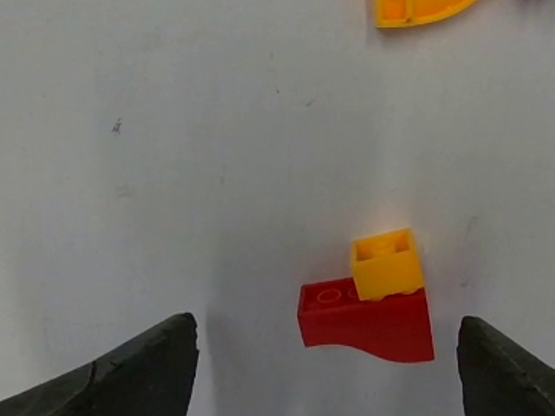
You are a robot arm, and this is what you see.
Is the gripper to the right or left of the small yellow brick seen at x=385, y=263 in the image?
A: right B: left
B
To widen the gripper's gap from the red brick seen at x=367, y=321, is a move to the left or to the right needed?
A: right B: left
B
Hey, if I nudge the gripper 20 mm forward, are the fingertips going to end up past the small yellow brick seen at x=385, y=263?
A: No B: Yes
B
